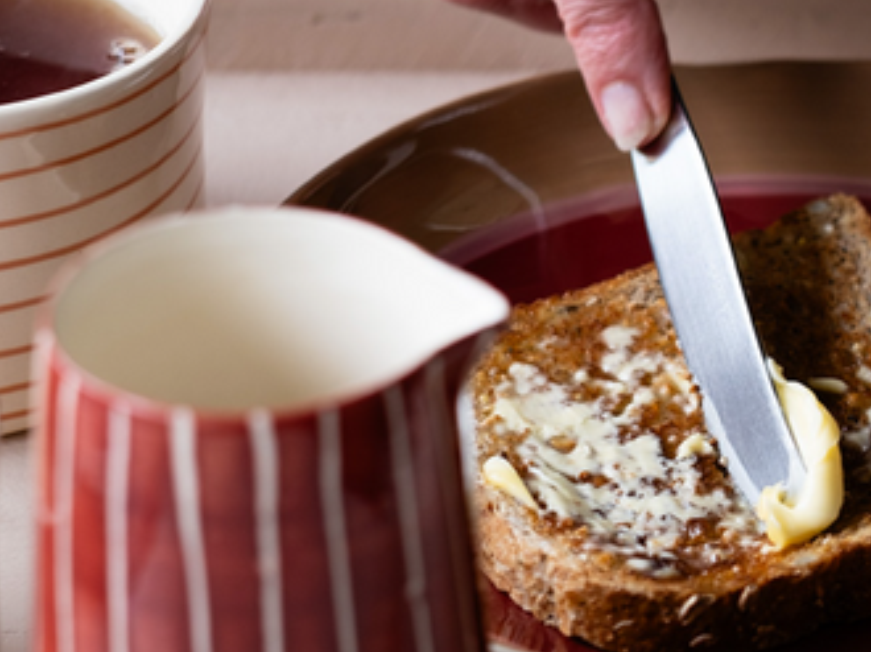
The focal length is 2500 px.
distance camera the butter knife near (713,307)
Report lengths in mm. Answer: 492 mm
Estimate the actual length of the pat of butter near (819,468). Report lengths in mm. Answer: 29 mm
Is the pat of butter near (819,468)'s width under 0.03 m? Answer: yes
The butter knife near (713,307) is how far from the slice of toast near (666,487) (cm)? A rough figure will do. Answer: 4 cm
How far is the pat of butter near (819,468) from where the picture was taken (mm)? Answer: 460 mm
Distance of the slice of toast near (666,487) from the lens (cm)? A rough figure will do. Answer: 47 cm
